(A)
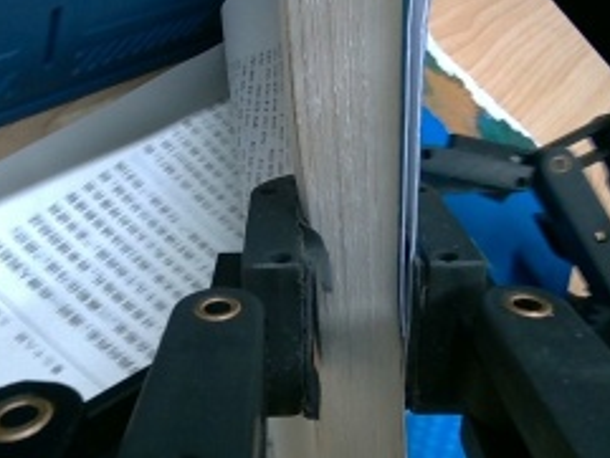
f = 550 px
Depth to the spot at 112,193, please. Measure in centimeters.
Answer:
18.3 cm or so.
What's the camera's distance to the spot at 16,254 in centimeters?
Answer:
About 16.1 cm.
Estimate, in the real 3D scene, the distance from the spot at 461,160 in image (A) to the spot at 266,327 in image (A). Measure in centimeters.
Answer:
Roughly 9.1 cm in a straight line.
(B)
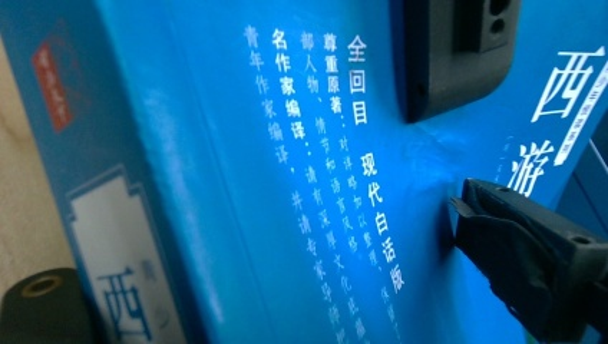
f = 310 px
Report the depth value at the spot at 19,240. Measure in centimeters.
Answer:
It's about 7.4 cm away.
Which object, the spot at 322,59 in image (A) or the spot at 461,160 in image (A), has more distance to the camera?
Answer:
It's the spot at 461,160 in image (A).
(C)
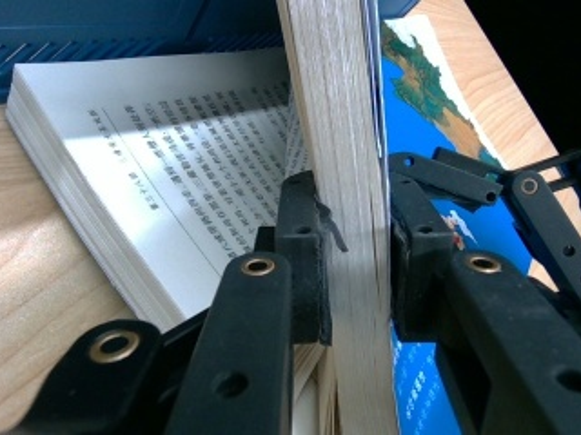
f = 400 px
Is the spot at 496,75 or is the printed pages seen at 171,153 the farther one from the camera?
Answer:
The more distant is the spot at 496,75.
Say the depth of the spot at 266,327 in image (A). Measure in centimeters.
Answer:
8.4 cm from the camera.
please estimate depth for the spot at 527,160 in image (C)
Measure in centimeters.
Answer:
Looks like 36.6 cm.
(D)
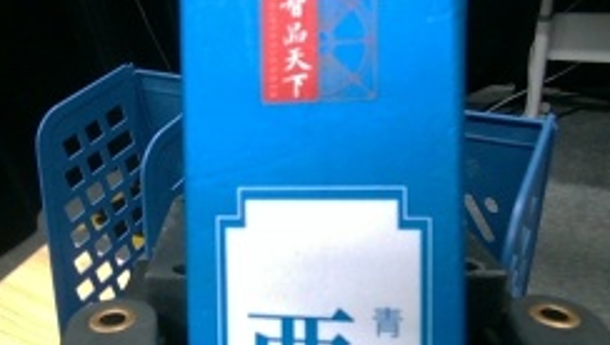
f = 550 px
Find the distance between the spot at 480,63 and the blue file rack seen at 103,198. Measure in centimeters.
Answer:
It's about 188.3 cm.
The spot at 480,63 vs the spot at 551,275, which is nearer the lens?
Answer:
The spot at 551,275, I think.
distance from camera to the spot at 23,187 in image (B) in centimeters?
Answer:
The camera is 7.8 cm from the spot at 23,187 in image (B).
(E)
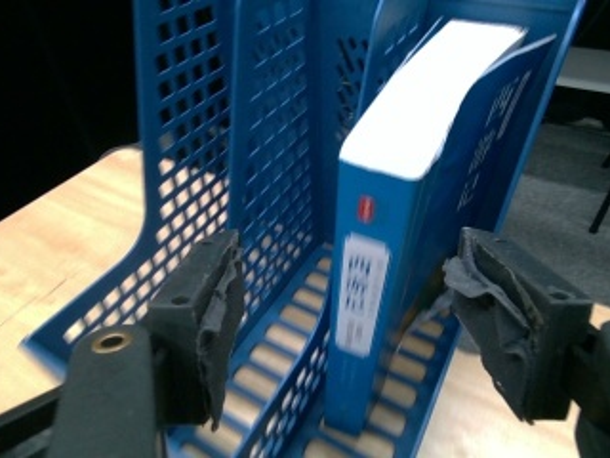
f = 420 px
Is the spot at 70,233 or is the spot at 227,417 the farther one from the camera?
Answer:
The spot at 70,233 lies farther out.
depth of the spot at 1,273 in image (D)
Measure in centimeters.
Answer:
144.1 cm from the camera.
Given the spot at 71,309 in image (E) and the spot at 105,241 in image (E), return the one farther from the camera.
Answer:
The spot at 105,241 in image (E), I'd say.
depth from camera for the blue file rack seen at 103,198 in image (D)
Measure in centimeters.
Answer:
It's roughly 34.6 cm from the lens.
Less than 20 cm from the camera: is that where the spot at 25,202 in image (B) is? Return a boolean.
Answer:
True
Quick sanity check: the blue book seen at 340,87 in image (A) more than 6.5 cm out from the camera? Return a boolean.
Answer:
True
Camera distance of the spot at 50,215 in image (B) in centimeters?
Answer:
It's roughly 7.9 cm from the lens.
